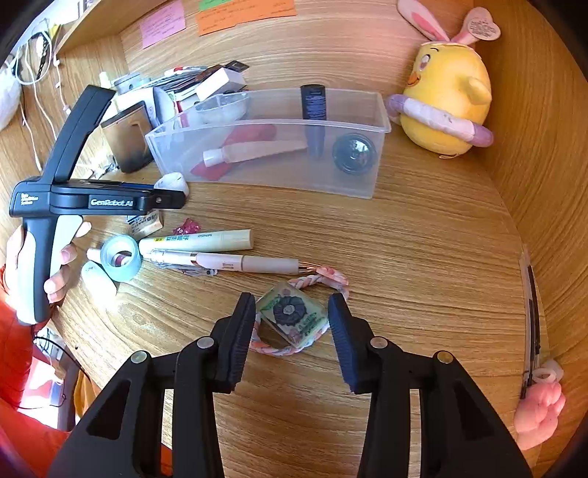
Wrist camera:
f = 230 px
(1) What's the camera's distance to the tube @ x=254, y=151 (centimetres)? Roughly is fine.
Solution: Roughly 20 cm
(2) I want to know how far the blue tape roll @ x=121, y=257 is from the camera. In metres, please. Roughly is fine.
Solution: Roughly 0.17 m
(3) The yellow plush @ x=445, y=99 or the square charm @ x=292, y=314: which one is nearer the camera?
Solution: The square charm
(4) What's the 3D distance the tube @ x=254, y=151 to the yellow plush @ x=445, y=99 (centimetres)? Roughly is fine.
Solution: Roughly 23 cm
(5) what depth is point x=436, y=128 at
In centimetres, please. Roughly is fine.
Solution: Roughly 19 cm
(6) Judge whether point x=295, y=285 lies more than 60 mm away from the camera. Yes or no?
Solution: Yes
